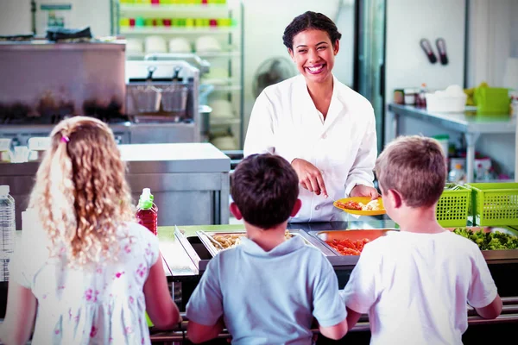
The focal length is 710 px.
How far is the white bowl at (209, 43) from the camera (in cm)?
782.4
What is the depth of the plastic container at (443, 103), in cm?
620.3
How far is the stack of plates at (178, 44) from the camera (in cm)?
775.8
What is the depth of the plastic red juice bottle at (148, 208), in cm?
227.0
